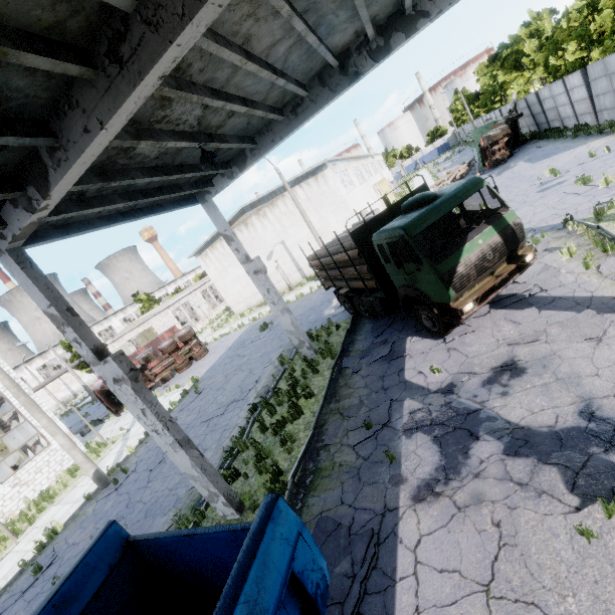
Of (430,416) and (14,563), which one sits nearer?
(430,416)

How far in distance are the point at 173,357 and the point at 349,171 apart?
24.4 metres

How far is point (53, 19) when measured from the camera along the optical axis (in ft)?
11.7

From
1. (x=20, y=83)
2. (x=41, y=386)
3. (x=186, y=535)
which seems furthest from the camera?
(x=41, y=386)

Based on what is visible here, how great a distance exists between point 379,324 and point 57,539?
14.8 metres

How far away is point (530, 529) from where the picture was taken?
439 centimetres

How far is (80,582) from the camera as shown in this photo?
353 centimetres

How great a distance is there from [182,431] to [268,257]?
977 inches

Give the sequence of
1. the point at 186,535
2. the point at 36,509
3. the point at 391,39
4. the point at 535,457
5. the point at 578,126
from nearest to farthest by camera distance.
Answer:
the point at 186,535
the point at 535,457
the point at 391,39
the point at 36,509
the point at 578,126

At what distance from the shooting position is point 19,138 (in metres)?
4.28

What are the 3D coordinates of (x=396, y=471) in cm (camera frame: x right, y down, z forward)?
(178, 329, 644)

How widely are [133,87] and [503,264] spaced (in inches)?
344

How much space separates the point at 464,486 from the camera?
17.8 feet

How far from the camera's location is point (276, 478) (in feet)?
26.7

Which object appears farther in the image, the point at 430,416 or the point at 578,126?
the point at 578,126

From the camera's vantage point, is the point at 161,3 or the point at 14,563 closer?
the point at 161,3

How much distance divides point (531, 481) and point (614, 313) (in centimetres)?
449

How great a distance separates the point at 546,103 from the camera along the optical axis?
1061 inches

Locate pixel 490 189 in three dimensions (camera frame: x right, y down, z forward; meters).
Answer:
(4.91, -3.16, 8.58)

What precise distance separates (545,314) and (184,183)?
1105 cm

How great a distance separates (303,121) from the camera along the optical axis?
33.0ft

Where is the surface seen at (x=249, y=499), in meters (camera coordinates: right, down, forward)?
(-1.46, 4.86, 8.16)

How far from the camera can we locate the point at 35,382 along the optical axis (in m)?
54.2
